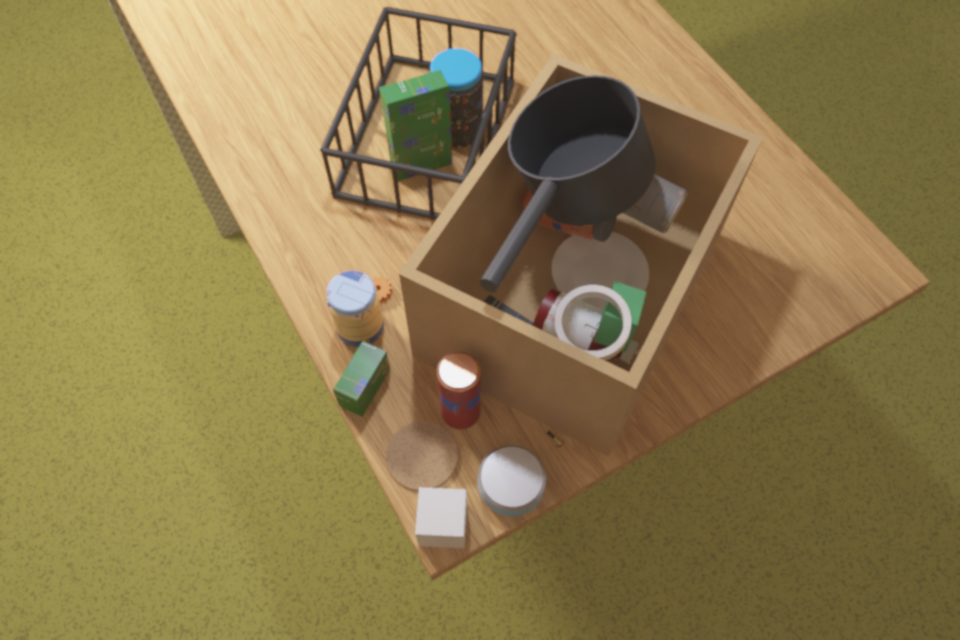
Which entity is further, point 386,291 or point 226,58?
point 226,58

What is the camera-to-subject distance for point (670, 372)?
115.9 cm

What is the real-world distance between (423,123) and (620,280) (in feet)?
1.201

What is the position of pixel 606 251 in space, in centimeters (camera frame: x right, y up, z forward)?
(18.7, 10.1, 124.3)

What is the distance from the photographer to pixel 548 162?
115.2cm

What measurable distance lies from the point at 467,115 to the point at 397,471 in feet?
1.800

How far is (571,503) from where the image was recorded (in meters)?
2.033

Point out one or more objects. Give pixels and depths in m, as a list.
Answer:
- jar (355, 308): 1.088 m

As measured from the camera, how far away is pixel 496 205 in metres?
1.167

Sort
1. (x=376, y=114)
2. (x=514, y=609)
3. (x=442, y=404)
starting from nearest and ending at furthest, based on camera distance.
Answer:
(x=442, y=404) < (x=376, y=114) < (x=514, y=609)

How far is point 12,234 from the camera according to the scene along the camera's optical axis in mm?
2406

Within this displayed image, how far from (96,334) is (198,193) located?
50.8cm

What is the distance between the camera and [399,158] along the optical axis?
1.269 metres

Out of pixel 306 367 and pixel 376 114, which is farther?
pixel 306 367

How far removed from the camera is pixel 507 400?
1122mm

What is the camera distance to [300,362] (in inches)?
87.14

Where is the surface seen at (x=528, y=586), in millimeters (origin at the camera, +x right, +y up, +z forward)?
(112, -615, 1941)

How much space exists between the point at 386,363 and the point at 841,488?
1.408 metres
